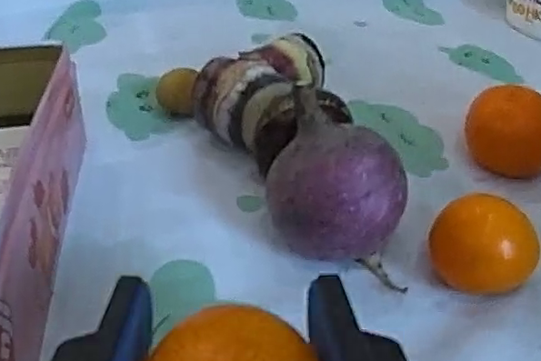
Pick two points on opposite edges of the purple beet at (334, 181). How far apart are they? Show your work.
Physical size ≈ 4.7 cm
Opposite edges: (274, 161), (405, 205)
Size in pixels = √((405 - 274)² + (205 - 161)²) = 138 px
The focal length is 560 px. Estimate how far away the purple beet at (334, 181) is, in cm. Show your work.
Depth = focal length · physical size / size in pixels = 560 · 4.7 / 138 = 19.1 cm
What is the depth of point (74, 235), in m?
0.208
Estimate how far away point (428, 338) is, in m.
0.165
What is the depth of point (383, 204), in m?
0.175
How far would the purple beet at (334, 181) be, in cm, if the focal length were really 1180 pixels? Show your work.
Depth = focal length · physical size / size in pixels = 1180 · 4.7 / 138 = 40.2 cm
